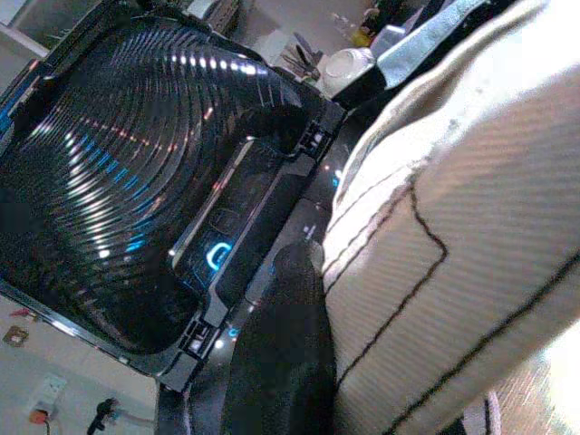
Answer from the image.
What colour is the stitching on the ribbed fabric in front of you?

The stitching on the fabric is dark, close to black.

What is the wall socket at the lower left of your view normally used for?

Supplying electricity to plugged-in devices

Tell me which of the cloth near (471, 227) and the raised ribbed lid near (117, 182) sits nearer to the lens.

cloth

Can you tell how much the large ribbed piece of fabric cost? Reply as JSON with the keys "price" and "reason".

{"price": null, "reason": "I can't tell what the fabric cost from a photo."}

